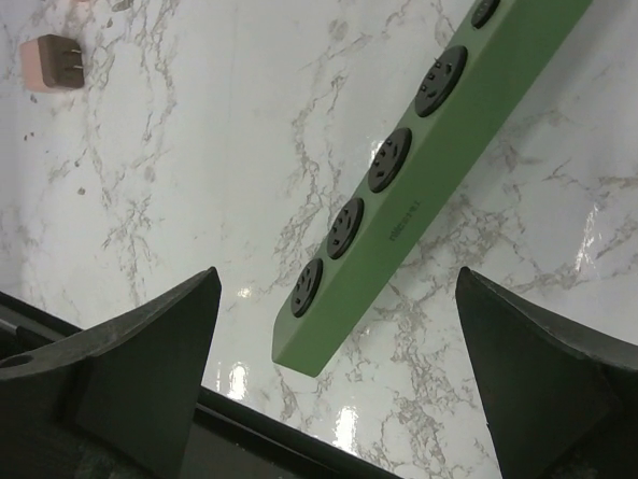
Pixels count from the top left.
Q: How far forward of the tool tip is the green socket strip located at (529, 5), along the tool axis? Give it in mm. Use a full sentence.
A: Ignoring sideways offset, the green socket strip located at (529, 5) is ahead of the fingertips along the approach axis by 93 mm.
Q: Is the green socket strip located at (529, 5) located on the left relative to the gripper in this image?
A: No.
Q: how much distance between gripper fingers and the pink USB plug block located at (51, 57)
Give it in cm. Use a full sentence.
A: From the end effector fingertips to the pink USB plug block located at (51, 57) it is 34.0 cm.
